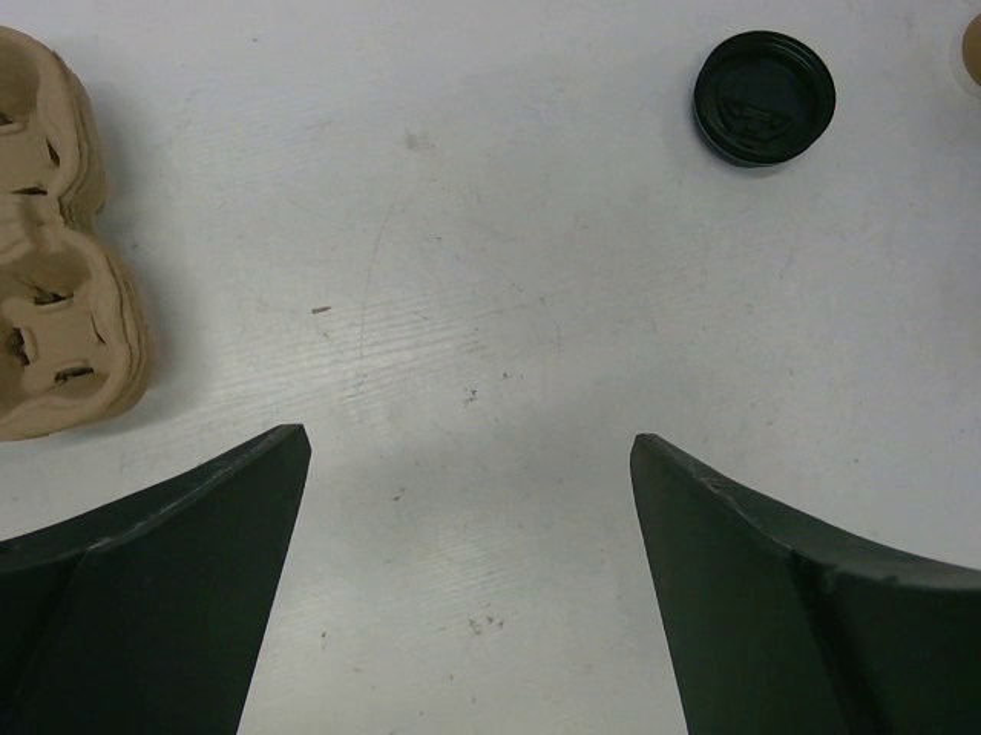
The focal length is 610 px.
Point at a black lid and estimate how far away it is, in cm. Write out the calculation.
Location: (764, 88)
Edges: (713, 147), (810, 49)
Span in pixels = sqrt((810 - 713)^2 + (147 - 49)^2) = 138 px
True span: about 9.6 cm
Distance = focal length * true span / span in pixels = 610 * 9.6 / 138 = 42.4 cm
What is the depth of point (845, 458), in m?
0.426
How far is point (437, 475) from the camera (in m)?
0.394
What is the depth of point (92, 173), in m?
0.323
